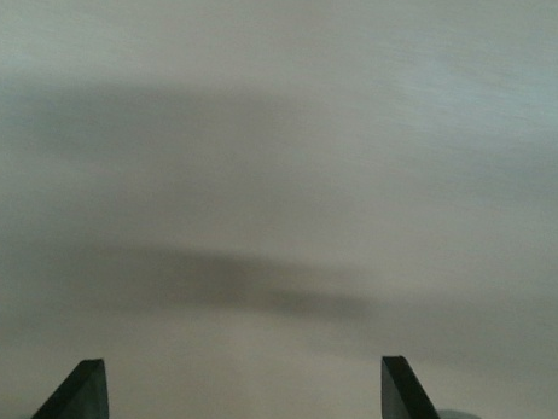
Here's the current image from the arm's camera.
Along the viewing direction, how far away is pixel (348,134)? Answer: 219 millimeters
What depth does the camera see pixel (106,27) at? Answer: 213 millimeters
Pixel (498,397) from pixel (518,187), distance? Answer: 111 millimeters
